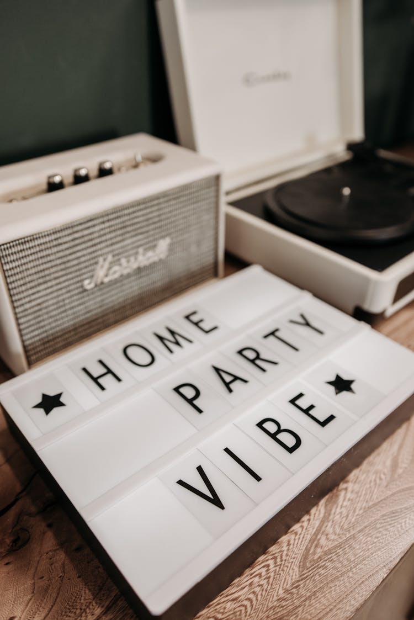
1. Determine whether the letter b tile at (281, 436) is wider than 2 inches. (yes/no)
No
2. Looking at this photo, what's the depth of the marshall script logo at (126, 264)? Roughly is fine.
25 inches
